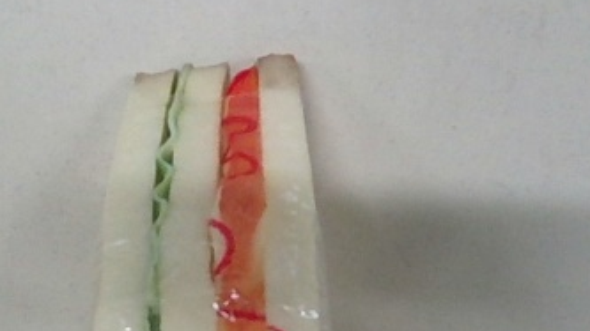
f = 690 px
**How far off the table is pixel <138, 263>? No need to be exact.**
about 63 millimetres

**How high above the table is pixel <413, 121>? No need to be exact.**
about 0 millimetres

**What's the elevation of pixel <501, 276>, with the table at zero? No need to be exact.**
about 0 millimetres

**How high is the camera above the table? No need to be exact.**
about 204 millimetres

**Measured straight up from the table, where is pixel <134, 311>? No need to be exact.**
about 70 millimetres

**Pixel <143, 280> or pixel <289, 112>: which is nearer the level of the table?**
pixel <289, 112>

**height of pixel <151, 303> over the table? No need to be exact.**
about 69 millimetres

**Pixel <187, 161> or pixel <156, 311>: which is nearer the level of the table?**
pixel <187, 161>

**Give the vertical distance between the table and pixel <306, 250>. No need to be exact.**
about 63 millimetres

